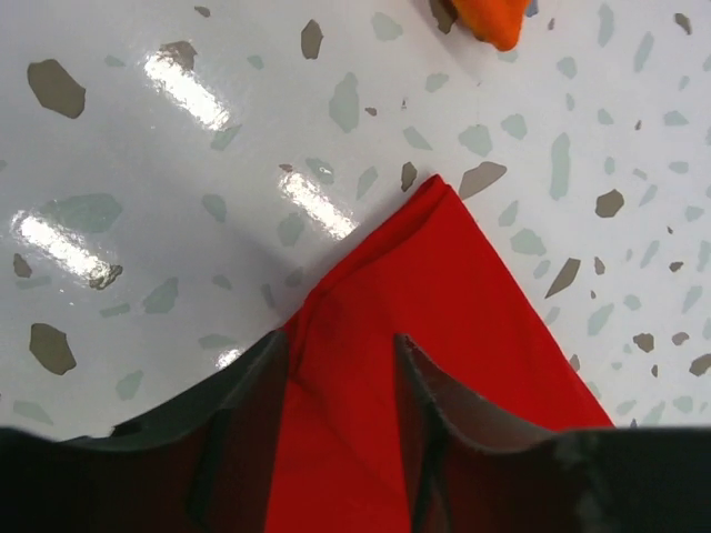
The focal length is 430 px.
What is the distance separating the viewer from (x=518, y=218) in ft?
0.687

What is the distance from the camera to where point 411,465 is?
0.104 m

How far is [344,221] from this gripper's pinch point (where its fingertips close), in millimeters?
57

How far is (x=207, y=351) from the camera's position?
0.578 feet

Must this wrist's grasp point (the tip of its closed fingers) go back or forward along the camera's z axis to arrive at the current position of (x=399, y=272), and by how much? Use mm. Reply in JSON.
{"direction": "forward", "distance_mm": 44}

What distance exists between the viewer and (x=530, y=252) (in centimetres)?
21.6

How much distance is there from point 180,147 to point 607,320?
23.3 cm

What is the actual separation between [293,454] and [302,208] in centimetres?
10.9

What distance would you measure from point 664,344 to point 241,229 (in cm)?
25.6

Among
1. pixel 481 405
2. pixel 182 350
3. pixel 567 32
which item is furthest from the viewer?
pixel 567 32

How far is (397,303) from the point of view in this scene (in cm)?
19.6

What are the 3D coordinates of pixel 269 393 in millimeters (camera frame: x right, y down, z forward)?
(-26, 34, 118)

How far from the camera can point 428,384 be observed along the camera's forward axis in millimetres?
97

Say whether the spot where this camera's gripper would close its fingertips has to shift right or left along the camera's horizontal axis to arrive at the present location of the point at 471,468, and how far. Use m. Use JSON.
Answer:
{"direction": "right", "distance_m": 0.021}

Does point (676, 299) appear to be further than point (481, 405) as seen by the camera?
Yes

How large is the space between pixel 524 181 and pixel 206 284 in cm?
15.2

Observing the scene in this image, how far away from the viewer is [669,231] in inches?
9.54

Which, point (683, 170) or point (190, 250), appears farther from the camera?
point (683, 170)

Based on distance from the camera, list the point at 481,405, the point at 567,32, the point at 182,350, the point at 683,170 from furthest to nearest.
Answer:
the point at 683,170 > the point at 567,32 > the point at 182,350 > the point at 481,405

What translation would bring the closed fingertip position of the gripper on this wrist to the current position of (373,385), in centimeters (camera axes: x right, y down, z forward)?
(1.3, 2.9, 5.2)

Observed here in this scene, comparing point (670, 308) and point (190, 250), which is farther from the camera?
point (670, 308)

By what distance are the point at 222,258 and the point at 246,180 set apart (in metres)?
0.032

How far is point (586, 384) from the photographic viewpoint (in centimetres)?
24.3

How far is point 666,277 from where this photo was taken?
9.81 inches

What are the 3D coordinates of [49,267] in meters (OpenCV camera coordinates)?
(-0.112, -0.001, 0.153)

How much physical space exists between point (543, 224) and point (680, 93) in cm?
10.4

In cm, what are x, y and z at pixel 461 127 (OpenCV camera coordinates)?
(4.4, -6.3, 19.0)
